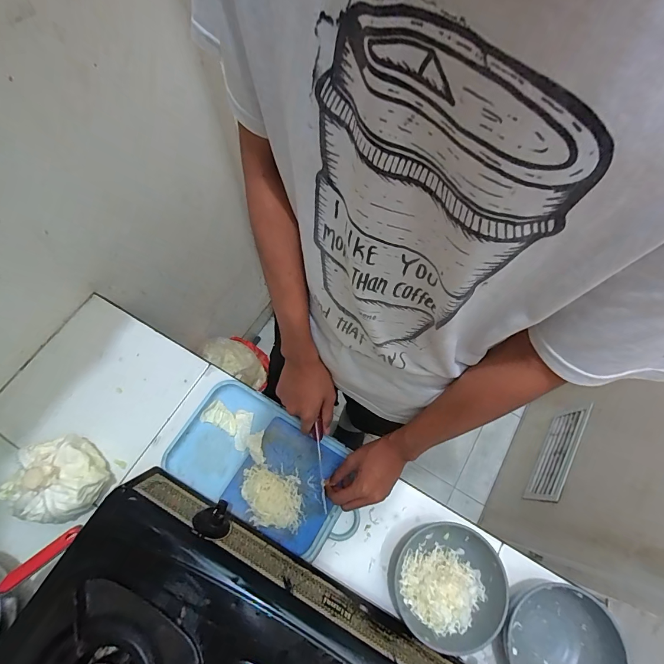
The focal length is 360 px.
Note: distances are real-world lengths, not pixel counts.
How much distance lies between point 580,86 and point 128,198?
0.814 m

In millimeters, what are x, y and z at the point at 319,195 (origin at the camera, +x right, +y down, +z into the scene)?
(-11, -122, 336)

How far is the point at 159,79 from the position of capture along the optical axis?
67.4 cm

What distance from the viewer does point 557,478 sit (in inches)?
38.97

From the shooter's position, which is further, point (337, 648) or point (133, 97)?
point (133, 97)

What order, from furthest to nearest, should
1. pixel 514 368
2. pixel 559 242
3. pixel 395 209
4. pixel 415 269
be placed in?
pixel 514 368 > pixel 415 269 > pixel 395 209 > pixel 559 242

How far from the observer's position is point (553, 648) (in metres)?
0.494

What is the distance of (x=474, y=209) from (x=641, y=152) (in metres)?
0.082

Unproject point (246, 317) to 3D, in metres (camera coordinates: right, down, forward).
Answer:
(-0.337, -0.047, 1.418)

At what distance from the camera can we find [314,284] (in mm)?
443

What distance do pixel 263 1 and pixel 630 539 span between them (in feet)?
3.251

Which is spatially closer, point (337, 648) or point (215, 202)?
point (337, 648)

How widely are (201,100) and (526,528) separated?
52.34 inches

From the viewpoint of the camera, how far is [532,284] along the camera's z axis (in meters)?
0.275

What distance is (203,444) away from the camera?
61.8 centimetres

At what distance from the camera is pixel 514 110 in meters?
0.186

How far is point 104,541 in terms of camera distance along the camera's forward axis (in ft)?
1.508

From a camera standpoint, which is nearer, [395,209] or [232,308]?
[395,209]

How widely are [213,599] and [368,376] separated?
1.158 feet

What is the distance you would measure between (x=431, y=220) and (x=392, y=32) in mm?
117

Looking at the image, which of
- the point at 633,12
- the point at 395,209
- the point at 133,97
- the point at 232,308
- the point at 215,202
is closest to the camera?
the point at 633,12

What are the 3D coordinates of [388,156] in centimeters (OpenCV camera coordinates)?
(4.0, -12.0, 25.7)

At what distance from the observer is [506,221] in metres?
0.227
